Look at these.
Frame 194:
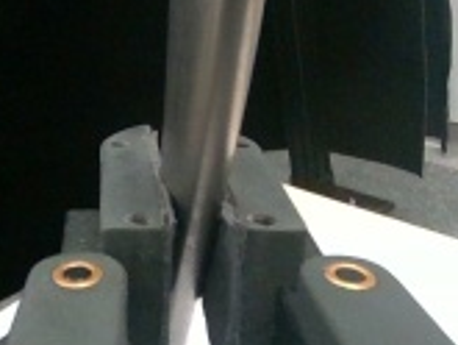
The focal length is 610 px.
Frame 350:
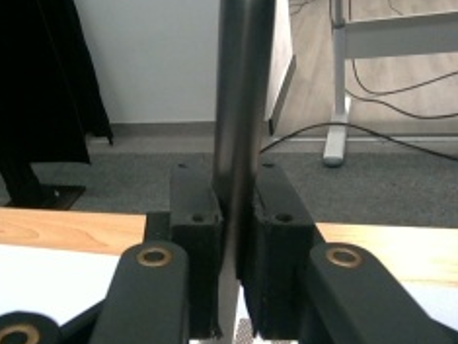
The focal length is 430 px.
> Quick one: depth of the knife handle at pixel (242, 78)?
About 0.08m
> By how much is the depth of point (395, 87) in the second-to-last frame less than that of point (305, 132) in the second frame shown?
0.26m
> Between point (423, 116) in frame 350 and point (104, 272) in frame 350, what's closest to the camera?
Point (104, 272) in frame 350
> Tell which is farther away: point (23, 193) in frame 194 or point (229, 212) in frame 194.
Point (23, 193) in frame 194
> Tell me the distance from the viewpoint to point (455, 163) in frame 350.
About 1.46m
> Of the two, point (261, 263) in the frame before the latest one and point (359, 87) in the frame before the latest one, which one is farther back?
Point (359, 87) in the frame before the latest one
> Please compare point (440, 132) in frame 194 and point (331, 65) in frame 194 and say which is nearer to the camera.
Point (331, 65) in frame 194
